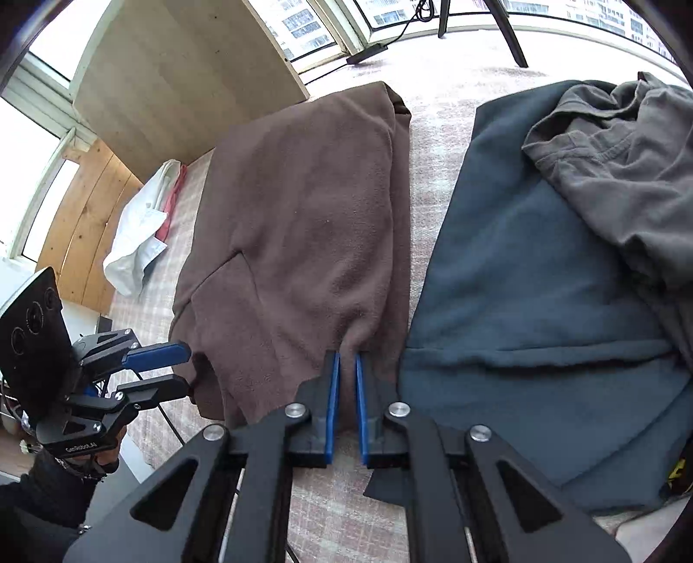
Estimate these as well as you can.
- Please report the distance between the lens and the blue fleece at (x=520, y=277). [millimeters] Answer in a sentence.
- The z-distance from the camera to the blue fleece at (x=520, y=277) is 119 millimeters.
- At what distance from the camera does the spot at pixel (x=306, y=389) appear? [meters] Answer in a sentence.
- Measured from the camera, the spot at pixel (x=306, y=389) is 0.093 meters away.
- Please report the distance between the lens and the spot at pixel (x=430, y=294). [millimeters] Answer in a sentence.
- The camera is separated from the spot at pixel (x=430, y=294) by 148 millimeters.
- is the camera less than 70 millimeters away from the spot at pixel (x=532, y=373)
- no
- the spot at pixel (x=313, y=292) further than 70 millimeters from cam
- yes
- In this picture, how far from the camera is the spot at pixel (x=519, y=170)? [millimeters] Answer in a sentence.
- Seen from the camera, the spot at pixel (x=519, y=170) lies at a depth of 133 millimeters.
